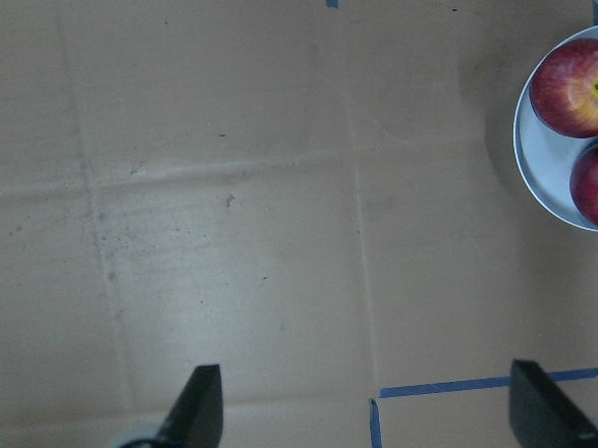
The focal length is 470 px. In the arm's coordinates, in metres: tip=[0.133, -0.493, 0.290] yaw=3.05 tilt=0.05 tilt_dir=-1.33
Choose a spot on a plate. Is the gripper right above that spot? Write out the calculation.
Plate: at (546, 153)
Going straight down, the gripper lands at: (348, 247)
Offset right in the picture ≈ 0.183 m
Offset up in the picture ≈ 0.086 m
Picture right, in the arm's axes = (cos(yaw), sin(yaw)) = (cos(3.05), sin(3.05)) = (-0.996, 0.091)
Picture up, in the arm's axes = (-sin(yaw), cos(yaw)) = (-0.091, -0.996)
Move = offset right · picture right + offset up · picture up = 0.183 · (-0.996, 0.091) + 0.086 · (-0.091, -0.996) = (-0.190, -0.069) m
Target = tip + move = (0.133, -0.493) + (-0.190, -0.069) = (-0.057, -0.562) m
Length of the move = √((-0.190)² + (-0.069)²) = 0.202 m
Lined up (within 0.02 m)? 0.202 ≥ 0.02, so no
